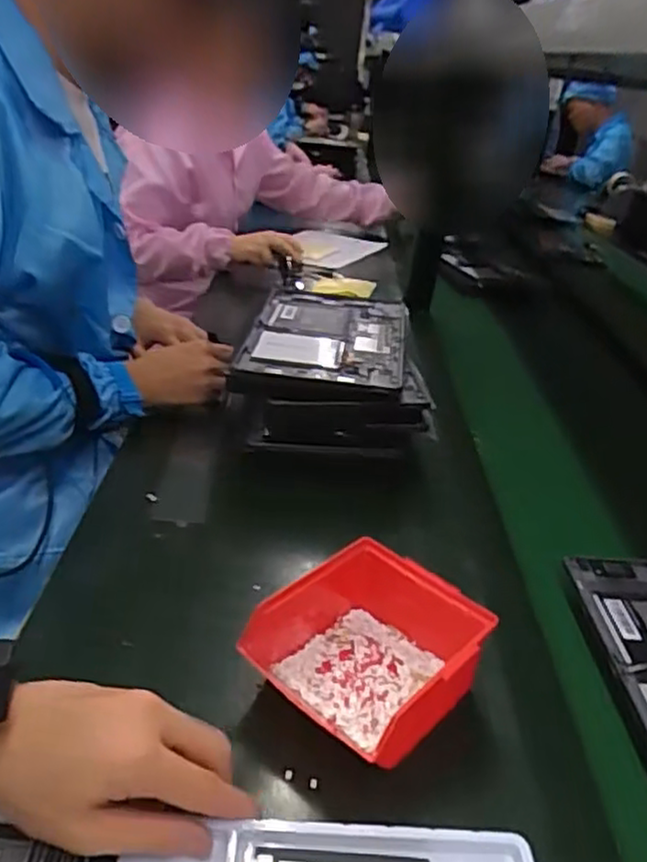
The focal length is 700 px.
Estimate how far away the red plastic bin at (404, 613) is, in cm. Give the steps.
Edge pixels: (285, 585), (452, 710)
Physical size ≈ 14.3 cm
Apparent size = √((452 − 285)² + (710 − 585)²) = 209 px
Distance from the camera = focal length × physical size ÷ apparent size = 700 × 14.3 ÷ 209 = 47.9 cm
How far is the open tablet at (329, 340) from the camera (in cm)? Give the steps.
Edge pixels: (235, 352), (405, 366)
Physical size ≈ 19.2 cm
Apparent size = √((405 − 235)² + (366 − 352)²) = 171 px
Distance from the camera = focal length × physical size ÷ apparent size = 700 × 19.2 ÷ 171 = 78.6 cm
